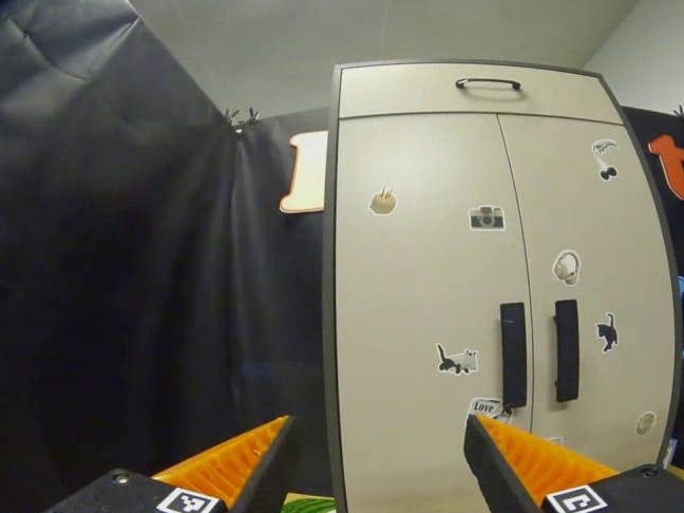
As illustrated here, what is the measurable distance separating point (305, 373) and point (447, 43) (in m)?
2.23

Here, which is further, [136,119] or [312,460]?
[312,460]

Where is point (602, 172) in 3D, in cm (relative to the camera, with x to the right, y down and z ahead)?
(38.6, -15.2, 38.4)

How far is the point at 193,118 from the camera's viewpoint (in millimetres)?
790

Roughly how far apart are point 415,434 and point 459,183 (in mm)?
377

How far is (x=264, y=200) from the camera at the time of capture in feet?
3.23

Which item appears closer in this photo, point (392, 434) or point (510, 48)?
point (392, 434)

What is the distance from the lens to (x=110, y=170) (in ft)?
1.70

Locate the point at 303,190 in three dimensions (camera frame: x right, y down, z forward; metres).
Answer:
(-0.114, -0.216, 0.956)

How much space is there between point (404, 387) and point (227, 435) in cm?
69.3

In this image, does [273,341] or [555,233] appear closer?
[555,233]

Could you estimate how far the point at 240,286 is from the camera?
93.1 centimetres

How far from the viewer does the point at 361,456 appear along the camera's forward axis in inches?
14.35

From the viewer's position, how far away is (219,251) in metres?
0.92

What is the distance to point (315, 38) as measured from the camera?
5.672 ft

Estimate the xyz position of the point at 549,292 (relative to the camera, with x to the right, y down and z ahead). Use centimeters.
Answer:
(25.8, 5.0, 36.3)

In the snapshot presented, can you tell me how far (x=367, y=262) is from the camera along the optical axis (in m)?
0.42

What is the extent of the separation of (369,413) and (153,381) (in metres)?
0.49

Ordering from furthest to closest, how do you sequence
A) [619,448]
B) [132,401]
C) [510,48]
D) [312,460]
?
[510,48]
[312,460]
[132,401]
[619,448]

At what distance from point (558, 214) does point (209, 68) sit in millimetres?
2457

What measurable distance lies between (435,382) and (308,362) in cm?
54.6

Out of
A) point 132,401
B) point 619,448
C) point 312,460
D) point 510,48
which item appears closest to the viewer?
point 619,448

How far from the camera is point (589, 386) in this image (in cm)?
32.2
